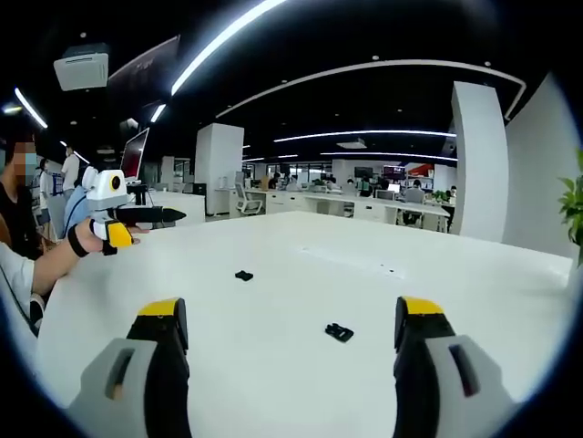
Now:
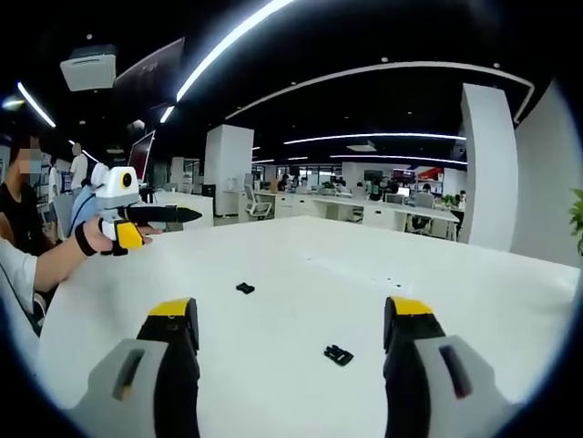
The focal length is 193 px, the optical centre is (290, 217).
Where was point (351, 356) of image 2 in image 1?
[351, 333]
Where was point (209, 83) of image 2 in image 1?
[200, 81]
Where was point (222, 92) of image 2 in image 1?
[213, 90]
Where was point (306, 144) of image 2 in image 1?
[296, 142]
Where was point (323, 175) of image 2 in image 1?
[313, 173]
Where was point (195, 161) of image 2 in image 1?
[185, 161]
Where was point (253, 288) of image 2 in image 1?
[252, 276]
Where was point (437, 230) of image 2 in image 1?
[428, 225]
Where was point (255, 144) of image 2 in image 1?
[245, 142]
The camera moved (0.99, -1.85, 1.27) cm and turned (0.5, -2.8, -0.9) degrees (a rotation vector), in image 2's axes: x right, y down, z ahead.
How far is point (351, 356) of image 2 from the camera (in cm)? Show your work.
Match in image 1: (351, 333)
Lens distortion: too large to triangulate
Depth by eye ≈ 16.9 cm
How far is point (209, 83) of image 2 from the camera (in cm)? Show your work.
Match in image 1: (200, 81)
Lens distortion: too large to triangulate
Depth by eye ≈ 257.8 cm
